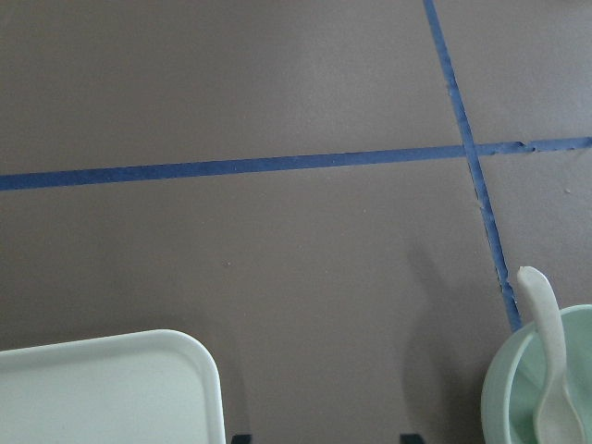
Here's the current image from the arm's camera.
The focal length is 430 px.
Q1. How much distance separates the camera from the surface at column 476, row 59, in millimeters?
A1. around 361mm

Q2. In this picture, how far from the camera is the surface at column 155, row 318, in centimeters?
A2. around 25.8cm

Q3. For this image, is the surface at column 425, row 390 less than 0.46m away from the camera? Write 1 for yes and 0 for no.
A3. 1

